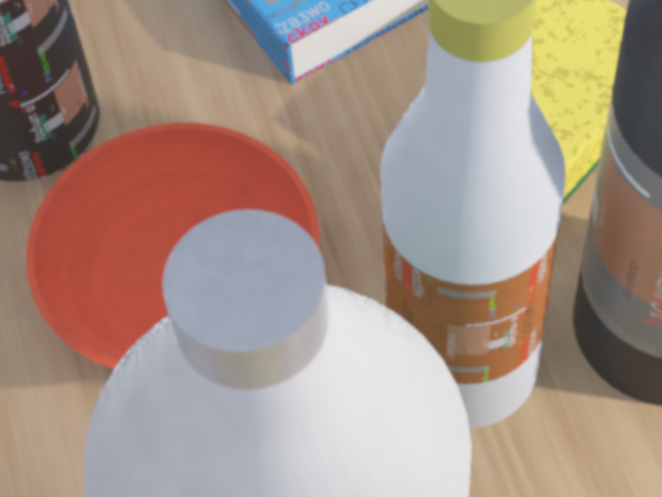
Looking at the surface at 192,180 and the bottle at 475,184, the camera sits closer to the bottle at 475,184.
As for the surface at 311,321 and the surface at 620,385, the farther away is the surface at 620,385.
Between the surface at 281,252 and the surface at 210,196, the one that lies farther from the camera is the surface at 210,196.
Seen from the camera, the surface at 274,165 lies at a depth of 642 mm.
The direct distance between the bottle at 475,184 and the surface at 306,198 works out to 168 mm.
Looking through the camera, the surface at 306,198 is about 630 mm away.
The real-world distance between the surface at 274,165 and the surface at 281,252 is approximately 355 mm.
